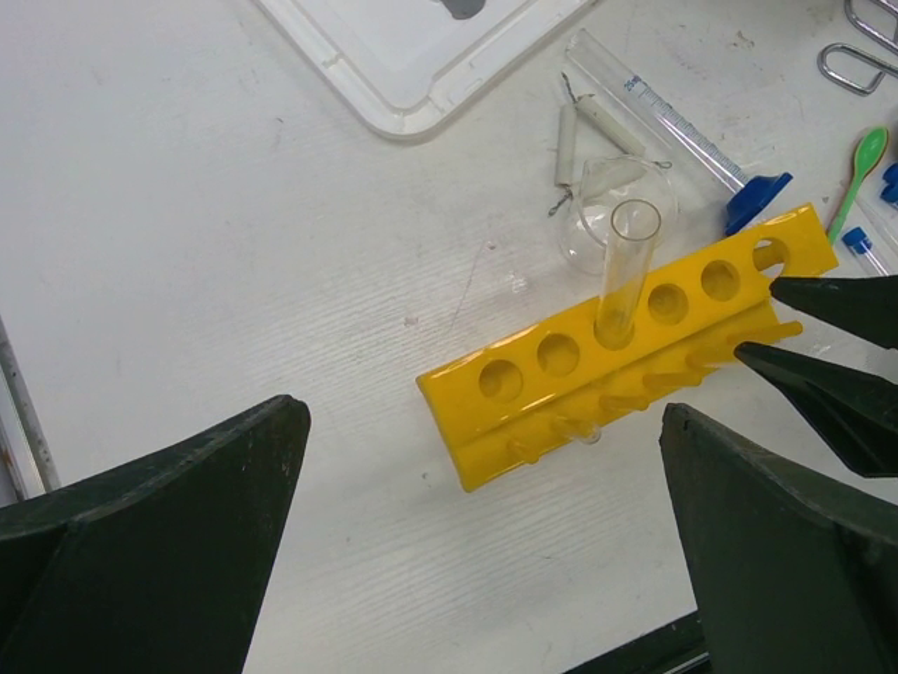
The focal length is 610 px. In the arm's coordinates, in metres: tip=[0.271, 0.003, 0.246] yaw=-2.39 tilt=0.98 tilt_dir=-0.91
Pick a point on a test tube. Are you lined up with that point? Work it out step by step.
Test tube: at (853, 239)
Spot straight below the gripper: (455, 407)
Gap right in the image: about 0.279 m
Gap up in the image: about 0.116 m
Image right, in the arm's axes = (cos(yaw), sin(yaw)) = (cos(-2.39), sin(-2.39)) = (-0.731, -0.683)
Image up, in the arm's axes = (-sin(yaw), cos(yaw)) = (0.683, -0.731)
Move = gap right * image right + gap up * image up = 0.279 * (-0.731, -0.683) + 0.116 * (0.683, -0.731) = (-0.125, -0.275) m
New position = tip + move = (0.271, 0.003) + (-0.125, -0.275) = (0.146, -0.272) m
Distance to move = sqrt((-0.125)^2 + (-0.275)^2) = 0.302 m
Lined up (within 0.02 m)? 0.302 >= 0.02, so no
